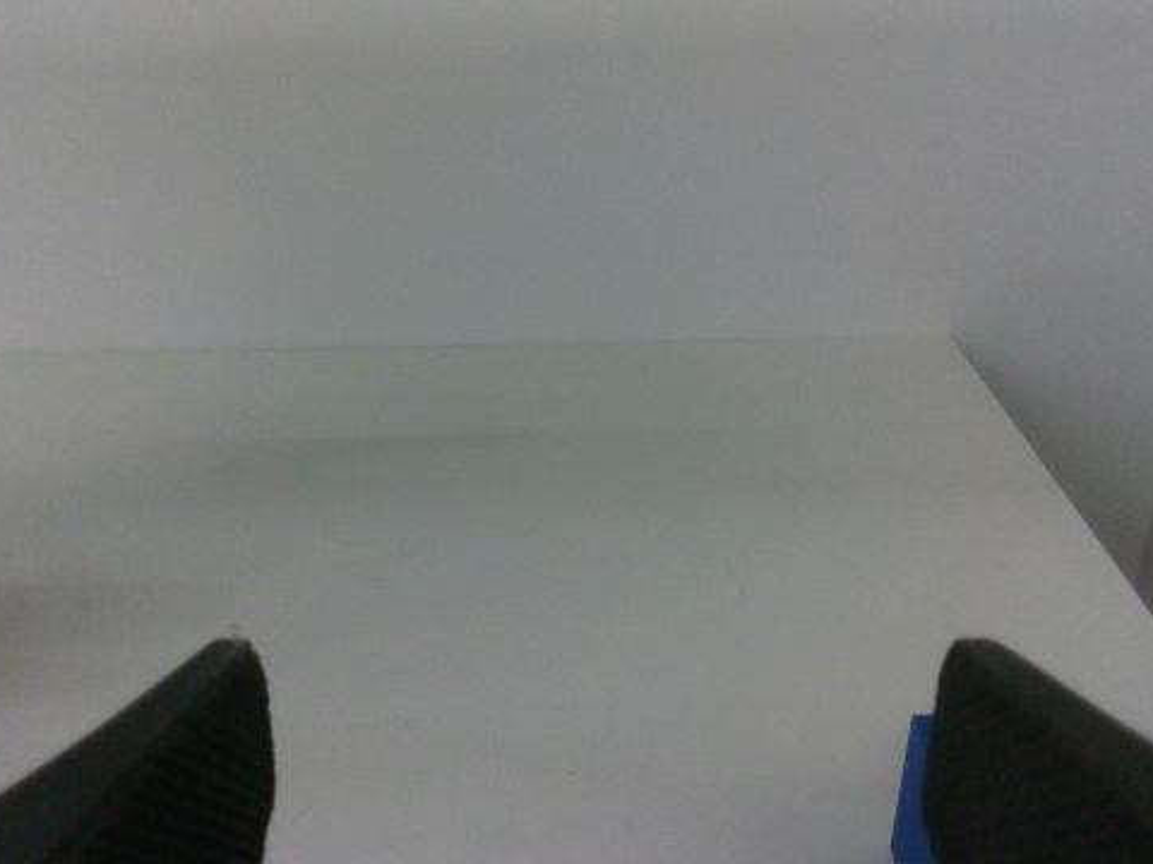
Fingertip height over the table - 17.3 cm
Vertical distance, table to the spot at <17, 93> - 15.6 cm
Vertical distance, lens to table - 25.7 cm
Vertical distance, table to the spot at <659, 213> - 8.1 cm
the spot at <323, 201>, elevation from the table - 9.3 cm
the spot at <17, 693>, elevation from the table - 0.0 cm
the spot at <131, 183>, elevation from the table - 10.5 cm
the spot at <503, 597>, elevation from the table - 0.0 cm
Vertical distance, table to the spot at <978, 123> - 12.6 cm
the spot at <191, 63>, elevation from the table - 16.9 cm
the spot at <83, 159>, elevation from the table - 11.9 cm
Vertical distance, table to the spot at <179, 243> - 7.0 cm
